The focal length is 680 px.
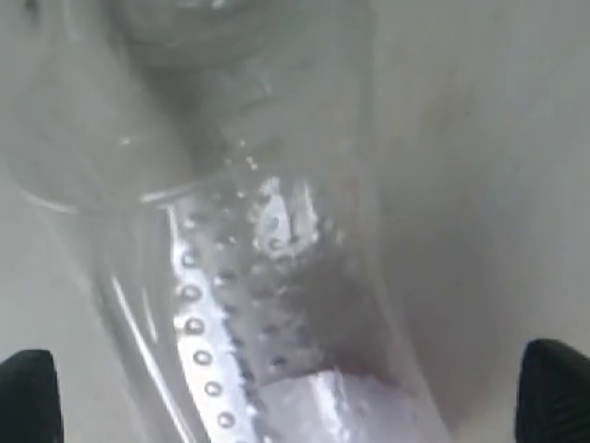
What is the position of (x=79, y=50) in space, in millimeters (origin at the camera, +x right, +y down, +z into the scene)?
(-43, -34, 135)

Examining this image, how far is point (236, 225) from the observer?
150mm

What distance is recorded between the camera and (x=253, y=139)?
14.7 centimetres

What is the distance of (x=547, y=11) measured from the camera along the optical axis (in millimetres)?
151

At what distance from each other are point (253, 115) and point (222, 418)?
0.069m

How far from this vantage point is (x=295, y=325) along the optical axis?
0.514 ft

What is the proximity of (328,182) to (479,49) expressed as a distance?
0.044 m

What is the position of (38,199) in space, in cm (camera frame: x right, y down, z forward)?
(-5.6, -0.5, 14.7)

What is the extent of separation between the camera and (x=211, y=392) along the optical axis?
15.6 centimetres

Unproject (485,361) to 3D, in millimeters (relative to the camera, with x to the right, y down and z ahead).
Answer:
(51, 37, 186)

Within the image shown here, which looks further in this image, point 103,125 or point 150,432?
point 103,125

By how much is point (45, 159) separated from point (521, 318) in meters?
0.125

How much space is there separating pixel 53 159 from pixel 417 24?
8.3 centimetres

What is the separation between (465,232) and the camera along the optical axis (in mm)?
169

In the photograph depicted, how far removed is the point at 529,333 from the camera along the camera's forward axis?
185 millimetres

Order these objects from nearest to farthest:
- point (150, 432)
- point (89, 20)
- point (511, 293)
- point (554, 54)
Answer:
point (150, 432) → point (89, 20) → point (554, 54) → point (511, 293)

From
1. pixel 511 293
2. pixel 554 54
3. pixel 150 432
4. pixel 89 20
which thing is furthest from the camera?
pixel 511 293

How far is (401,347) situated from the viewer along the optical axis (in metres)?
0.177

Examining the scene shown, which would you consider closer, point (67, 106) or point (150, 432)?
point (150, 432)

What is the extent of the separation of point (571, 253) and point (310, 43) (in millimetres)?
88

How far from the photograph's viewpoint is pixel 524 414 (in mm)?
111

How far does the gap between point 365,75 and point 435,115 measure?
0.019 m
